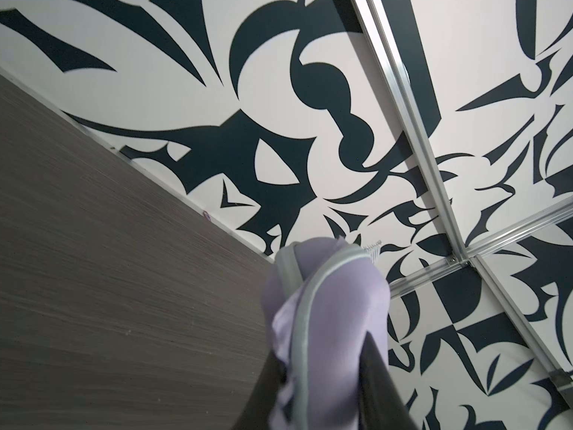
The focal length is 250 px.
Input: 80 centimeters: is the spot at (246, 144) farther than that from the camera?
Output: No.
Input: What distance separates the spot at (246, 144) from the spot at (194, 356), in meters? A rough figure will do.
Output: About 0.31 meters.
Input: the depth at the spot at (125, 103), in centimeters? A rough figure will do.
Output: About 39 centimeters.
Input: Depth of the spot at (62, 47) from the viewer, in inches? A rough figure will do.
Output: About 13 inches.
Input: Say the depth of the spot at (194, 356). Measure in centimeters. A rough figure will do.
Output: About 36 centimeters.
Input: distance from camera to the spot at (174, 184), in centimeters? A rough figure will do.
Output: About 48 centimeters.
